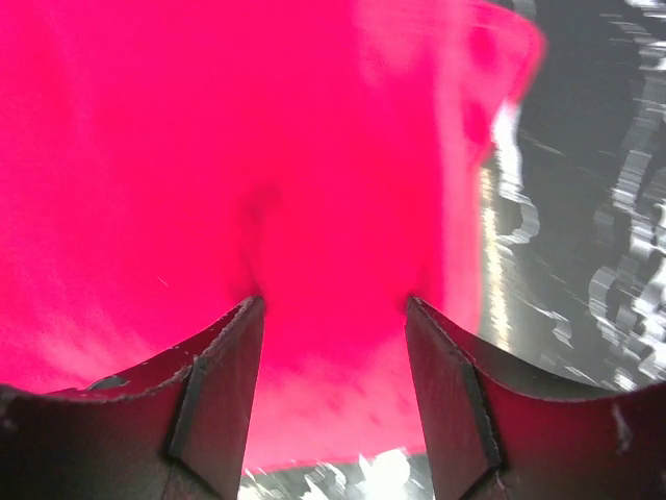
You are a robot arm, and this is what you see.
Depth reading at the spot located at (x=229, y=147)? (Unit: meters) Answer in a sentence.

I'd say 0.144m.

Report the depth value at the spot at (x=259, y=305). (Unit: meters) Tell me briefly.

Close to 0.141m.

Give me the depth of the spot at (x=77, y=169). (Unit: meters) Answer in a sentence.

It's about 0.143m away.

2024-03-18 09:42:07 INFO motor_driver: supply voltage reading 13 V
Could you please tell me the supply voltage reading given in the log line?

The supply voltage reading is 13 V.

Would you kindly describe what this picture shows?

Two dark gripper fingers are positioned over a bright pinkish-red cloth, which lies on a dark surface with whitish markings or reflections.

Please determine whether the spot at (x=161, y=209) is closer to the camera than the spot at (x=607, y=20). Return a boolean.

true

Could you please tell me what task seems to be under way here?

Handling a piece of cloth

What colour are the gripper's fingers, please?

The gripper's fingers are black.

